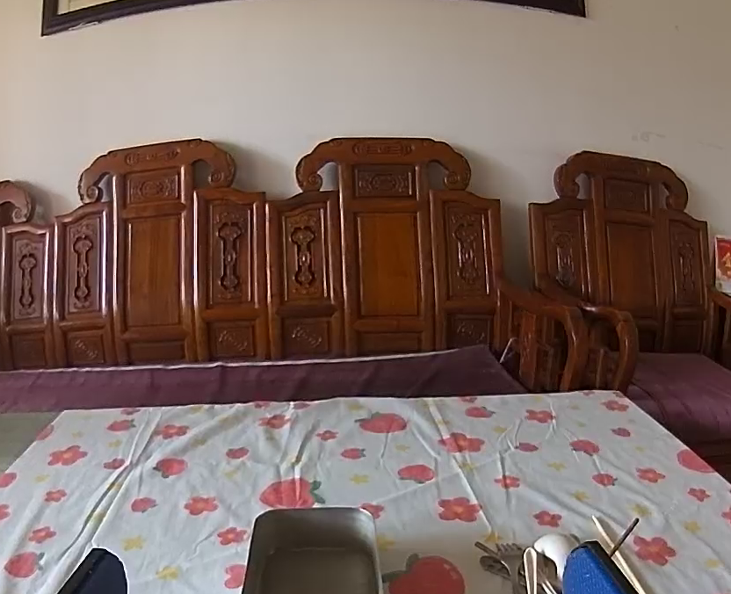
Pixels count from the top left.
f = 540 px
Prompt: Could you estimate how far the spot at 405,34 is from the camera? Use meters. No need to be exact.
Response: 1.57 meters

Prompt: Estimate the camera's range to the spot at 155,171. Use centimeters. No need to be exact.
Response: 156 centimeters

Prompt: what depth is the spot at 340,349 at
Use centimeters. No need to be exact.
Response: 158 centimeters

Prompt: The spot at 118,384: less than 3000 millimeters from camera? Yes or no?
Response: yes

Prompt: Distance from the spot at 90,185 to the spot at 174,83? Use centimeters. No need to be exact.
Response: 42 centimeters

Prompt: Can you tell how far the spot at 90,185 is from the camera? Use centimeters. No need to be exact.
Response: 154 centimeters

